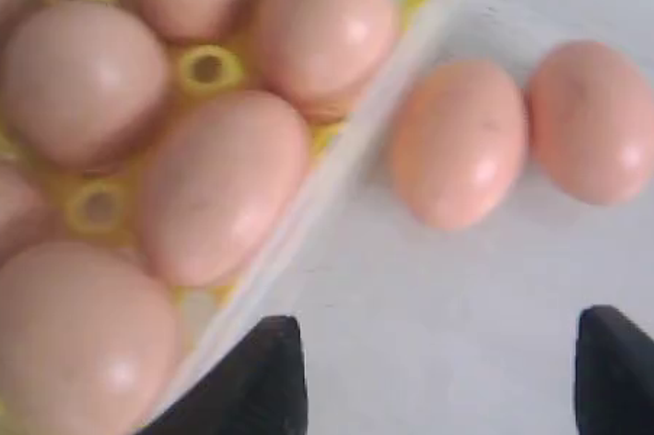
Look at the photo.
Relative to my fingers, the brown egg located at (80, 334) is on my left.
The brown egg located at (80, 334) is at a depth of 6.4 inches.
